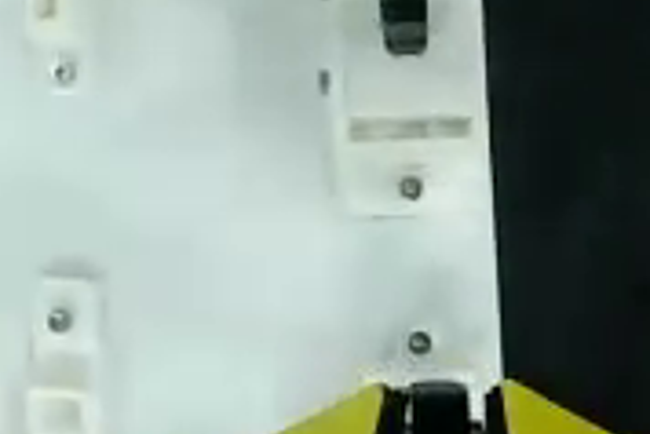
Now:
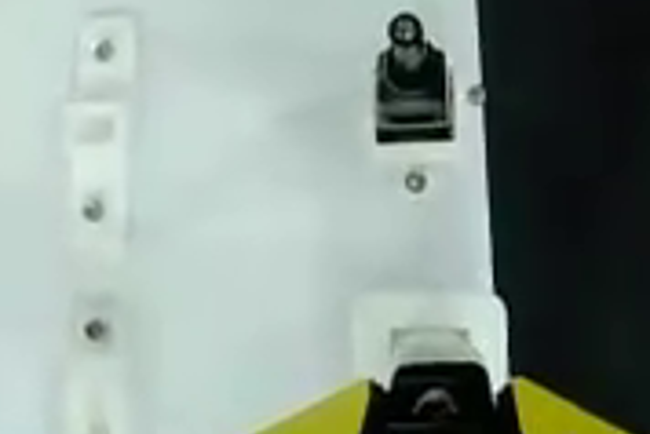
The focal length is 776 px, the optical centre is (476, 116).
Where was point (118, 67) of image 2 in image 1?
[79, 339]
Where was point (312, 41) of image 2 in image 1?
[303, 321]
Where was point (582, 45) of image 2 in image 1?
[620, 310]
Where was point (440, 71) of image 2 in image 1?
[458, 407]
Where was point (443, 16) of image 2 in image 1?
[458, 291]
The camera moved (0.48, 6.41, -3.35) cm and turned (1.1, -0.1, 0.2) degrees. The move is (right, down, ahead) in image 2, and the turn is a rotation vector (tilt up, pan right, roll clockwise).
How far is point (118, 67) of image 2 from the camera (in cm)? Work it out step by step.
In image 1: (79, 339)
Lens distortion: too large to triangulate
Depth by eye ~ 18.1 cm
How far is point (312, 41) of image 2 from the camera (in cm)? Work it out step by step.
In image 1: (303, 321)
Lens distortion: too large to triangulate
Depth by eye ~ 18.7 cm
